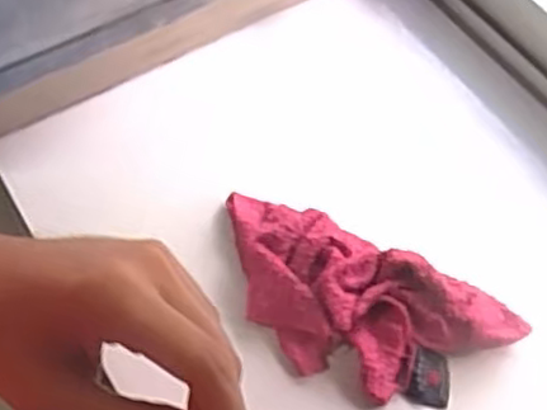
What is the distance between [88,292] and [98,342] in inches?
0.73

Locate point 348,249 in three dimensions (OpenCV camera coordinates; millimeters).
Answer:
(53, 31, 586)

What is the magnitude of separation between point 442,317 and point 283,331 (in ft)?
0.358

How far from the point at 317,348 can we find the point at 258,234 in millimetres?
93

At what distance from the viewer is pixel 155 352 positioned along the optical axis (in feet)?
0.952

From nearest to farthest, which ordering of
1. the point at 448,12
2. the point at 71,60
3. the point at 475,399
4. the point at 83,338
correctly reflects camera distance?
the point at 83,338
the point at 475,399
the point at 71,60
the point at 448,12

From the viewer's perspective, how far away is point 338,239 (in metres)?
0.593

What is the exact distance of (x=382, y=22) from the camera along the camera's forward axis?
757 millimetres

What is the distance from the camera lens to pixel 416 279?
56.8 centimetres

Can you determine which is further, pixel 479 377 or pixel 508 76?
pixel 508 76

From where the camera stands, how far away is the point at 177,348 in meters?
0.287

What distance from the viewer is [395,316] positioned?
1.854ft

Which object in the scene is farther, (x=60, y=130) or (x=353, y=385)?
(x=60, y=130)

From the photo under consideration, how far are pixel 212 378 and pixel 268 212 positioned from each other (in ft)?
1.089

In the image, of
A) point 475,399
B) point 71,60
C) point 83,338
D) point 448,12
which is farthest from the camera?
point 448,12

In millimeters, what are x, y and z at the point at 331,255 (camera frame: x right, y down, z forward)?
(41, 36, 582)

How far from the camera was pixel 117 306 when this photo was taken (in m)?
0.286

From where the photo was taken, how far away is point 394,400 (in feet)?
1.830

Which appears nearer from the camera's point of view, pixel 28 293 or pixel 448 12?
pixel 28 293

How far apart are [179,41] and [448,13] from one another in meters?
0.251

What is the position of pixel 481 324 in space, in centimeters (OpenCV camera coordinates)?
(14.1, 8.1, 56.1)

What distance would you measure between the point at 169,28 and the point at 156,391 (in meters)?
0.465

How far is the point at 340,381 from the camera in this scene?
567 mm
